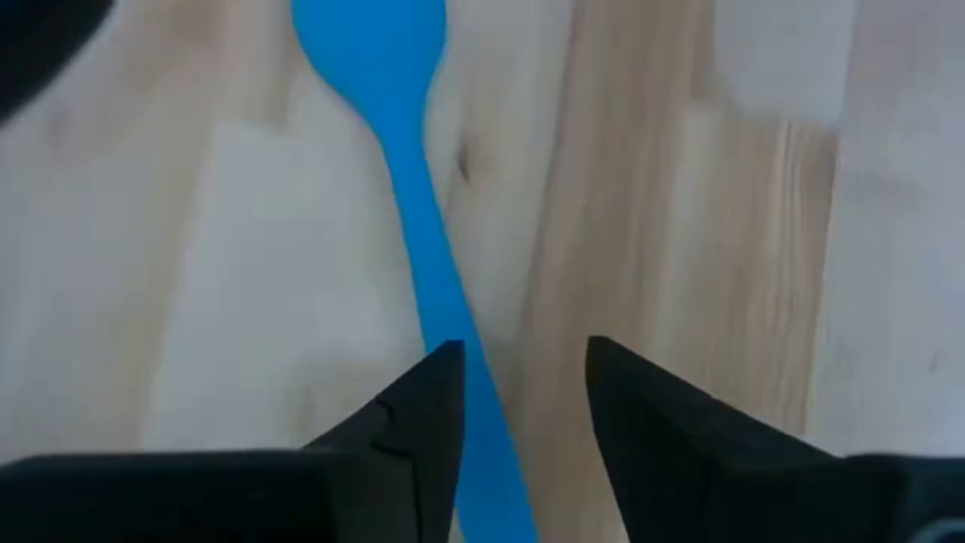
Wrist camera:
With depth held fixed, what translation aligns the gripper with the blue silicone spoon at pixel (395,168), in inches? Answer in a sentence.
The planar move that aligns the end effector with the blue silicone spoon at pixel (395,168) is 1.4 in left and 1.5 in up.
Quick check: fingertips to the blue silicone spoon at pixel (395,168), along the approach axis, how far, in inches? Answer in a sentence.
The gripper's remaining advance to be level with the blue silicone spoon at pixel (395,168) is 1.7 in.
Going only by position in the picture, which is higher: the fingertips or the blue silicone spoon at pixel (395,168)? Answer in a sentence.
In the picture, the blue silicone spoon at pixel (395,168) appears higher than the fingertips.
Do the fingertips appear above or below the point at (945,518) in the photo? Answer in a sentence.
The fingertips appear above the point at (945,518) in the photo.
